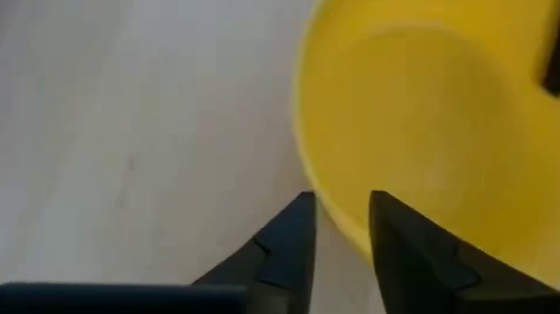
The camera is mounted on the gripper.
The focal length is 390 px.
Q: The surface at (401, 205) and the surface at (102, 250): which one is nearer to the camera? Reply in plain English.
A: Comparing how far the surface at (401, 205) and the surface at (102, 250) are from the camera, the nearer is the surface at (401, 205).
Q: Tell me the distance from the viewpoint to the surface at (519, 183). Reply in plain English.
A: Along the camera's viewing axis, the surface at (519, 183) is 15.3 centimetres out.
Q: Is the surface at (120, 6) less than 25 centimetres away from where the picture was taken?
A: Yes.
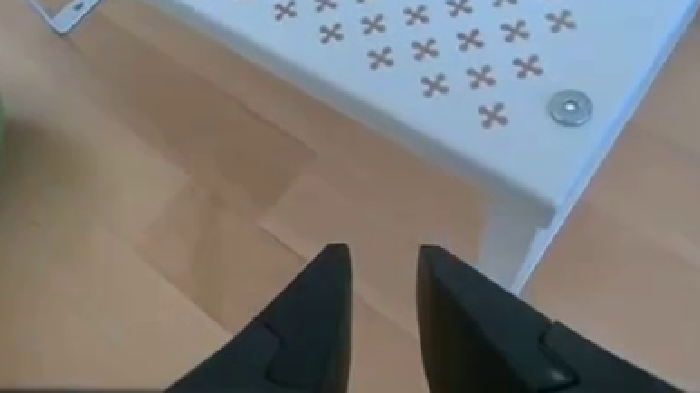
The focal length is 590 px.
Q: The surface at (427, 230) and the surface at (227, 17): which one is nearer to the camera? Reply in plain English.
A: Comparing how far the surface at (427, 230) and the surface at (227, 17) are from the camera, the nearer is the surface at (227, 17).
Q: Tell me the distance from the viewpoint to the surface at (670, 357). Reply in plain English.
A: Along the camera's viewing axis, the surface at (670, 357) is 22.7 centimetres out.
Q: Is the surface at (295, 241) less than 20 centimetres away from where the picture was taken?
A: No.
